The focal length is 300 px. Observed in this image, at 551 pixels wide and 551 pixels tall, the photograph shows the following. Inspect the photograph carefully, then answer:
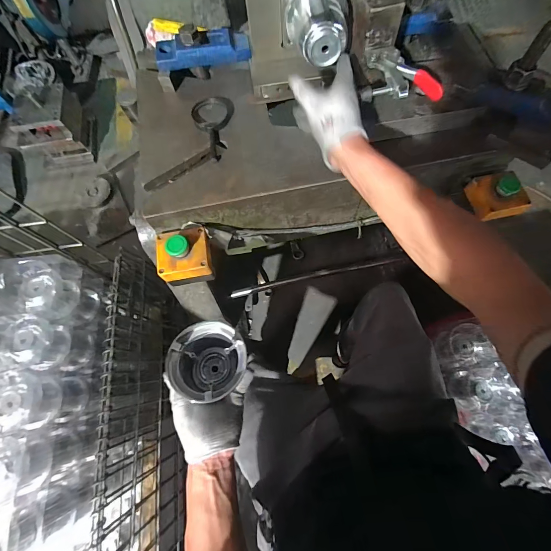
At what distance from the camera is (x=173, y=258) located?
478 millimetres

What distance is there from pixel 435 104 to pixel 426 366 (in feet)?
1.506

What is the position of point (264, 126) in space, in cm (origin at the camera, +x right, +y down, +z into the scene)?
(-1.7, -24.4, 48.1)

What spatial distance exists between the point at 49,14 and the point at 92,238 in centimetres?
90.2

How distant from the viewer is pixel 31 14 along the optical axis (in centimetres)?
114.4

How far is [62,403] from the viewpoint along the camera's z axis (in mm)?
629

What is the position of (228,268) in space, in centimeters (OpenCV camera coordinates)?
(-17.6, -2.9, 117.1)

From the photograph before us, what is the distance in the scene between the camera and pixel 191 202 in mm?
459

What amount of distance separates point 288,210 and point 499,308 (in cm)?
33.7

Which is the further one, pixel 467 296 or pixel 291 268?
pixel 291 268

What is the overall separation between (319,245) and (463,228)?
89.0cm

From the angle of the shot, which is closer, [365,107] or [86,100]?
[365,107]

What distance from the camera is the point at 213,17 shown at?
1.807 feet

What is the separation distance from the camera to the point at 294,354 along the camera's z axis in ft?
3.681

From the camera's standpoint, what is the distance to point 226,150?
0.490m

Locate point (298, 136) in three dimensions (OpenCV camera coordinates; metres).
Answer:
(0.037, -0.217, 0.455)

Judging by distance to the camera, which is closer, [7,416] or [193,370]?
[193,370]

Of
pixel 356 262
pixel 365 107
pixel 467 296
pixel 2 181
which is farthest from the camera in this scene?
pixel 2 181

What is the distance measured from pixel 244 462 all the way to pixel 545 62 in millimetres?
2454

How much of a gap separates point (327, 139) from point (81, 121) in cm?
144.1

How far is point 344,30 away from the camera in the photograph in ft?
1.296

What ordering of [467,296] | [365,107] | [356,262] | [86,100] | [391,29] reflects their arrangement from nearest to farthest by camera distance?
[467,296]
[391,29]
[365,107]
[356,262]
[86,100]

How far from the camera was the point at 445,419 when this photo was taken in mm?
468
